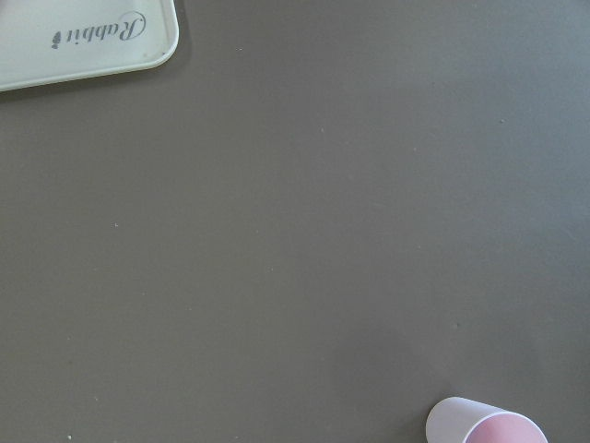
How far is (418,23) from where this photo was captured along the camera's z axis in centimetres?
44.2

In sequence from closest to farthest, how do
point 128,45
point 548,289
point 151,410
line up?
point 151,410, point 128,45, point 548,289

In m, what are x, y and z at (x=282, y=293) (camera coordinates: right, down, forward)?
(-0.012, 0.063, 0.390)

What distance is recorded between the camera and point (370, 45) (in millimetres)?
432

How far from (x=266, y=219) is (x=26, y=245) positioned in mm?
208

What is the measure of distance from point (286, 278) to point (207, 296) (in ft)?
0.236

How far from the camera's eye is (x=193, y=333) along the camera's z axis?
14.83 inches

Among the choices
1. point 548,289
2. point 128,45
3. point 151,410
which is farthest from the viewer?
point 548,289

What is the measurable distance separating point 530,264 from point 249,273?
277mm

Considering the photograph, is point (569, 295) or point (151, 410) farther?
point (569, 295)

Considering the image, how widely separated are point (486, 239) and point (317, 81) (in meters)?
0.227

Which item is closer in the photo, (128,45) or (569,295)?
(128,45)

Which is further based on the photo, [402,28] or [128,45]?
[402,28]

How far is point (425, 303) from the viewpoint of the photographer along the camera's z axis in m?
0.406

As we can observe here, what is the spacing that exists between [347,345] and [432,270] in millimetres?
109

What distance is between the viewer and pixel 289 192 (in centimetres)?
40.3

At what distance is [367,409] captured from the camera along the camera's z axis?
38.7cm

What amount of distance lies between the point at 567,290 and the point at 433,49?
0.911 ft

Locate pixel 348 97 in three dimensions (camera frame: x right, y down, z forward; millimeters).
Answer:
(53, -125, 422)

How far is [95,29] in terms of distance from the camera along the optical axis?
393 millimetres

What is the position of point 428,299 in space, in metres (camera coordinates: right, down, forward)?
(0.126, 0.072, 0.407)

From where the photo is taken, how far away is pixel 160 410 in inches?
14.40

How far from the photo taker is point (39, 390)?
35.6cm
